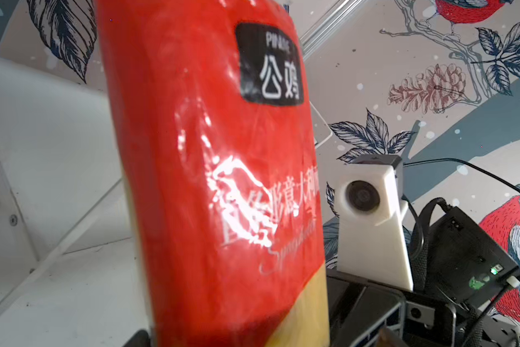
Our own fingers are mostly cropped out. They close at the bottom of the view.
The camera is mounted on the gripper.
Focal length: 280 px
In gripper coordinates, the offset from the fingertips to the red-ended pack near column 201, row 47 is 14mm left, 84mm up and 15mm forward.
